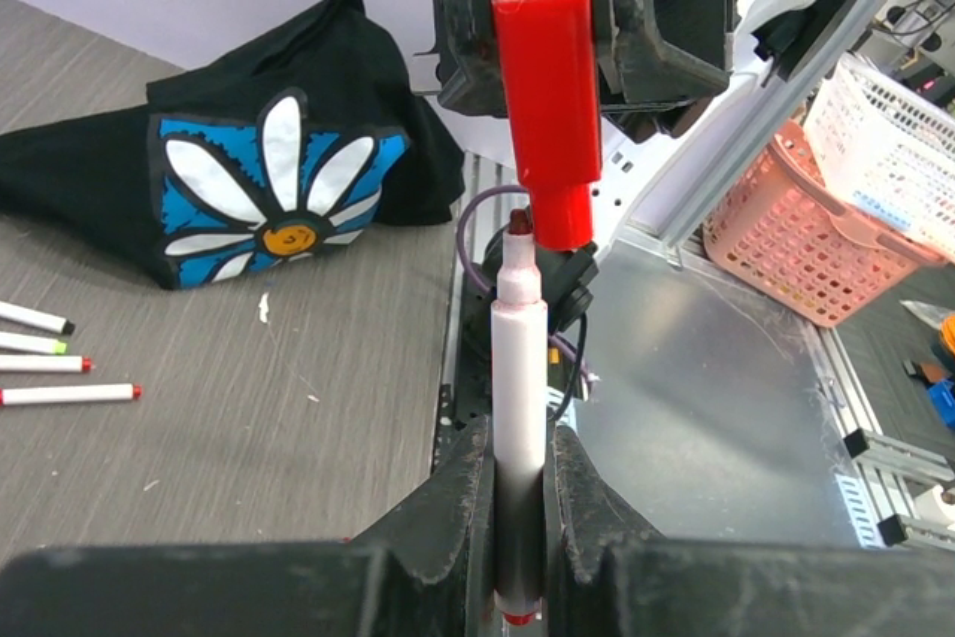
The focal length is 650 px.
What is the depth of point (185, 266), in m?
0.47
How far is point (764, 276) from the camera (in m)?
0.88
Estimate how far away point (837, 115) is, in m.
0.76
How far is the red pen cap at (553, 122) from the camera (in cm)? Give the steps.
Real size ≈ 1.1 cm
Opposite edges: (510, 128), (599, 116)
Apparent size = √((599 - 510)² + (128 - 116)²) = 90 px
Depth = focal length × real size / apparent size = 650 × 1.1 / 90 = 7.9 cm
